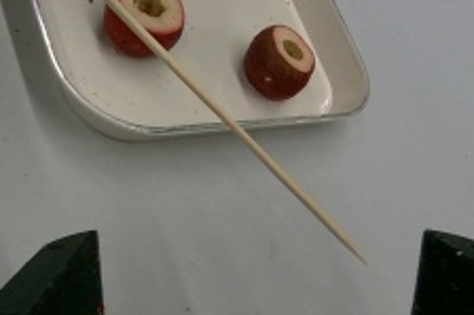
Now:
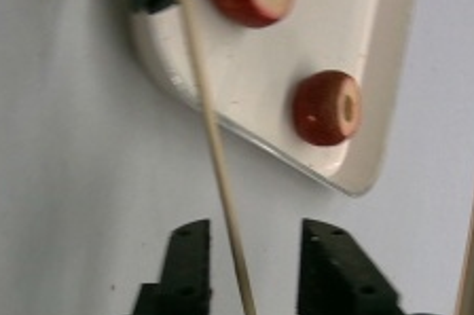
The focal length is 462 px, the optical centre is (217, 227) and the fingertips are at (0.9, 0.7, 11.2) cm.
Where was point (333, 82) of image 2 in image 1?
[265, 40]
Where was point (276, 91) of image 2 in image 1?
[229, 78]
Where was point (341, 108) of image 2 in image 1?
[286, 54]
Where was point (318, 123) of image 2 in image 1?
[276, 79]
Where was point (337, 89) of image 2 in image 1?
[272, 42]
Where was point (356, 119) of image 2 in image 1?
[307, 52]
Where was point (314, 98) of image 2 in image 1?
[259, 62]
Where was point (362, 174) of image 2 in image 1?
[356, 88]
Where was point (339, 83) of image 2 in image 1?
[271, 36]
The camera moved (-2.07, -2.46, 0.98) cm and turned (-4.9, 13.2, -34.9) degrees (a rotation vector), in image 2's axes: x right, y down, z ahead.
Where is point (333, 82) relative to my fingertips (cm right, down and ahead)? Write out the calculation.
Same point in image 1: (265, 40)
Lens distortion: small
Corrected for the turn = (265, 40) rotated by (4.9, -13.2, 34.9) degrees = (276, 31)
Shift in x = 276 − 333 = -57 px
Pixels from centre = 276 − 217 = 59 px
Depth = (focal length × move right − pixels from centre × move ahead) ÷ shift = (462 × (-2.07) − 59 × 0.98) ÷ (-57) = (-956.34 − 57.82) ÷ (-57) = -1014.16 ÷ (-57) = 17.8 cm
Right of the camera = (x − centre x) × depth ÷ focal length = (333 − 217) × 17.8 ÷ 462 = 4.5 cm
Down from the camera = (y − centre y) × depth ÷ focal length = (82 − 227) × 17.8 ÷ 462 = -5.6 cm
From the fingertips = (right, down, depth) − fingertips = (4.5, -5.6, 17.8) − (0.9, 0.7, 11.2) = (3.6, -6.3, 6.6) cm
Between the fingers? no
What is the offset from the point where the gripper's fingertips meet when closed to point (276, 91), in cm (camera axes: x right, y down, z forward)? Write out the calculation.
Same point in image 1: (229, 78)
Lens distortion: small
Corrected for the turn = (229, 78) rotated by (4.9, -13.2, 34.9) degrees = (225, 39)
Shift in y = 39 − 91 = -52 px
Pixels from centre = 39 − 227 = -188 px
Depth = (focal length × move down − pixels from centre × move ahead) ÷ shift = (462 × (-2.46) − (-188) × 0.98) ÷ (-52) = (-1136.52 − (-184.24)) ÷ (-52) = -952.28 ÷ (-52) = 18.3 cm
Right of the camera = (x − centre x) × depth ÷ focal length = (276 − 217) × 18.3 ÷ 462 = 2.3 cm
Down from the camera = (y − centre y) × depth ÷ focal length = (91 − 227) × 18.3 ÷ 462 = -5.4 cm
From the fingertips = (right, down, depth) − fingertips = (2.3, -5.4, 18.3) − (0.9, 0.7, 11.2) = (1.4, -6.1, 7.1) cm
Between the fingers? no
